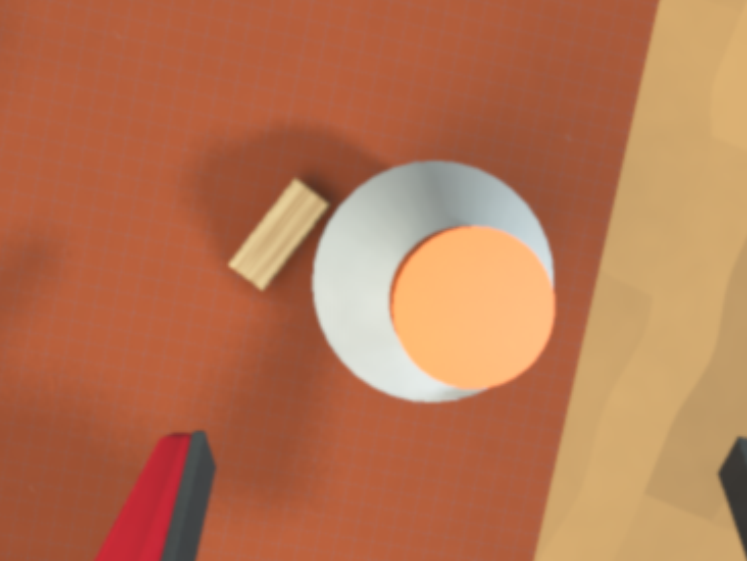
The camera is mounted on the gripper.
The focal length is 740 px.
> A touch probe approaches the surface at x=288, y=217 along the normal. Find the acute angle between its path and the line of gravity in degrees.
0
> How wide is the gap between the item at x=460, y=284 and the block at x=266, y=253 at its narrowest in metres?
0.005
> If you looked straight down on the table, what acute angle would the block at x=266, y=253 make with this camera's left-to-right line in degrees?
52
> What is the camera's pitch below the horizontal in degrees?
85
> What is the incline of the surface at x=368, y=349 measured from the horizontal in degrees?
64
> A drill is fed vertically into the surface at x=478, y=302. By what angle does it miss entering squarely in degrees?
0
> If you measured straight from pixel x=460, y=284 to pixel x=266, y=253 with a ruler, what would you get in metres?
0.180
